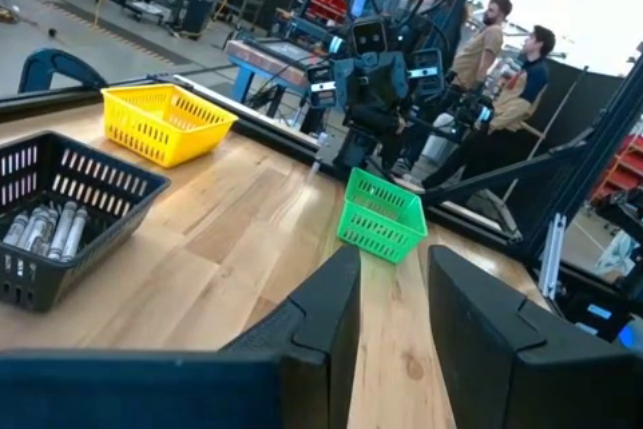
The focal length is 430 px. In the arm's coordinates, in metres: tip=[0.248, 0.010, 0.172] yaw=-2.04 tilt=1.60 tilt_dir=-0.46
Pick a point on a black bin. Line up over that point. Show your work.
Black bin: pixel (39, 170)
Going straight down, the gripper lands: below the image
Error right in the image: about -0.239 m
Error up in the image: about 0.250 m
Image right, in the arm's axes = (cos(yaw), sin(yaw)) = (cos(-2.04), sin(-2.04)) = (-0.452, -0.892)
Image up, in the arm's axes = (-sin(yaw), cos(yaw)) = (0.892, -0.452)
Move = error right * image right + error up * image up = -0.239 * (-0.452, -0.892) + 0.250 * (0.892, -0.452) = (0.331, 0.100) m
Goal = tip + move = (0.248, 0.010) + (0.331, 0.100) = (0.579, 0.110) m
Length of the move = sqrt(0.331^2 + 0.100^2) = 0.346 m
Already lined up (within 0.02 m)? 0.346 >= 0.02, so no
